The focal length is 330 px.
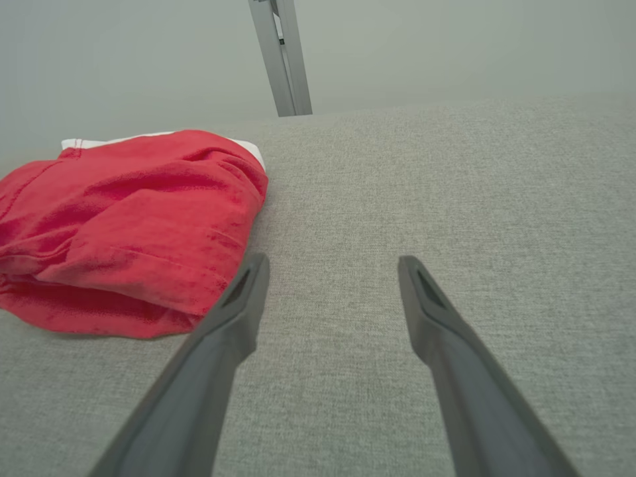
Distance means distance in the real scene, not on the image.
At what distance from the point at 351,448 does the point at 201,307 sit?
0.093 meters

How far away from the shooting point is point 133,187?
180 mm

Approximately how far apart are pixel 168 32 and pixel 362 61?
0.379 m

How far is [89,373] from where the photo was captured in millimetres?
171

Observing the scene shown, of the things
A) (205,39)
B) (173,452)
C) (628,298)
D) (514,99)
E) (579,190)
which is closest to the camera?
(173,452)

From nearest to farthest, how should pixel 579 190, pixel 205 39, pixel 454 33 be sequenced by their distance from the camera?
pixel 579 190, pixel 454 33, pixel 205 39

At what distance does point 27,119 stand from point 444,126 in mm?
1001

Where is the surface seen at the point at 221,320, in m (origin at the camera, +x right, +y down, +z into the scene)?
(-0.024, 0.020, 0.081)

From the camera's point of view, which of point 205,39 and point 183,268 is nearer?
point 183,268

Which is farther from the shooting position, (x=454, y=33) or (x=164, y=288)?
(x=454, y=33)

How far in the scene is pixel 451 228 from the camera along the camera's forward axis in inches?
7.87

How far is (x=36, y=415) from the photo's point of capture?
0.530 ft

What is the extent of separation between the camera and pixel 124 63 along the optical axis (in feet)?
2.223

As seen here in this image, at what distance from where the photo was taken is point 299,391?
5.76 inches

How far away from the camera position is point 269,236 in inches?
8.63

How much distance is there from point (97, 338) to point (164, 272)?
7.2cm

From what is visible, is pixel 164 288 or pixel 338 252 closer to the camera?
pixel 164 288

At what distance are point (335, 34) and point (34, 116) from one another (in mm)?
767

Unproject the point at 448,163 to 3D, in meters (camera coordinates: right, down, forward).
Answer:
(0.101, -0.058, 0.252)

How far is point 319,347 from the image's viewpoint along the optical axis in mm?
159

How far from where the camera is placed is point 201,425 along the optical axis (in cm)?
6.3

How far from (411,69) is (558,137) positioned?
419mm

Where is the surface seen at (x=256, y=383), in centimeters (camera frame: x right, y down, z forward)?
(-2.8, 6.8, 15.2)
